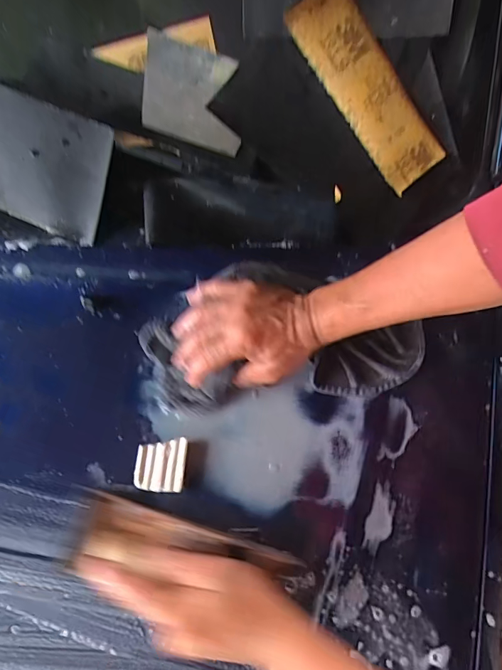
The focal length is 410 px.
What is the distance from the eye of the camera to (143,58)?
0.490m

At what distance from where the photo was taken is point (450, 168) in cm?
51.6

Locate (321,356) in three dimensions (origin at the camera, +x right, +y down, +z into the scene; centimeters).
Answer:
(7.8, 2.4, 46.0)

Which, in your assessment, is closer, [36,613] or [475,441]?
[36,613]

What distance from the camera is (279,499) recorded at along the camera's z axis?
1.470 ft

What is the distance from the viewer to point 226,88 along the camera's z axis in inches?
19.51

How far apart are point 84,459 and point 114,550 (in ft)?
0.353

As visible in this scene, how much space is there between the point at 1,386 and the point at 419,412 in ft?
1.567

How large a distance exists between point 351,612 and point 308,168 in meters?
0.516

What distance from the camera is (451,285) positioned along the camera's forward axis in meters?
0.330

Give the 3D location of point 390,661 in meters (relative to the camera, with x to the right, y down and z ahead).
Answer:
(0.152, 0.357, 0.449)

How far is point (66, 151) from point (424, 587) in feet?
2.150

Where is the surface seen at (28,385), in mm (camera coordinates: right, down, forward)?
(-249, 57, 461)

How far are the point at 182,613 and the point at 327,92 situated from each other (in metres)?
0.574

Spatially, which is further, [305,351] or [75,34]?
[75,34]

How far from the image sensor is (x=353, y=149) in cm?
51.7

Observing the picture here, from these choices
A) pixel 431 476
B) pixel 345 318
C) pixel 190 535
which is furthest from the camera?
pixel 431 476

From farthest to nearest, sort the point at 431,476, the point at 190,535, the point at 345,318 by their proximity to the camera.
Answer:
the point at 431,476 → the point at 190,535 → the point at 345,318

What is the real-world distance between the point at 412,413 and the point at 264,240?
0.911ft

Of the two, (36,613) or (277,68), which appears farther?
(277,68)

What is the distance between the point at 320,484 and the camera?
1.480ft

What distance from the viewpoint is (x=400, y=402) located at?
1.553ft

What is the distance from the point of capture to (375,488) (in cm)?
45.9
